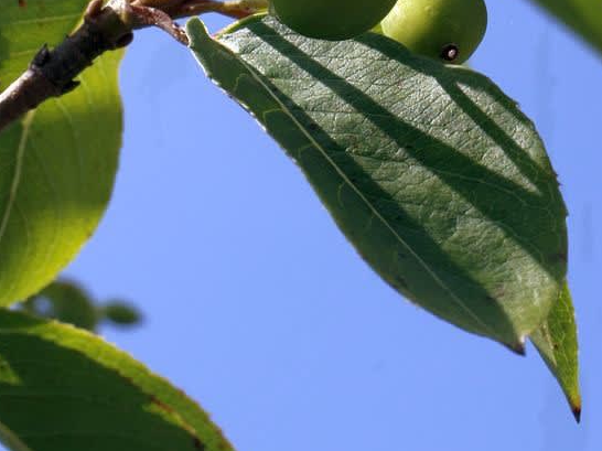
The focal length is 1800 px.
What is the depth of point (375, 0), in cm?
14.4
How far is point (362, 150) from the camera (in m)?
0.157
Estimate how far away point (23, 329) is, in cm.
16.8
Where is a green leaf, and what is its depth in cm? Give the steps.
Pixel: (410, 167)
Opposite edges: (192, 21), (556, 292)
Span in the image = √((556 − 192)² + (292 − 21)²) = 454 px
True span ≈ 3.9 cm
Distance = focal length × true span ÷ span in the image = 1800 × 3.9 ÷ 454 = 15.5 cm
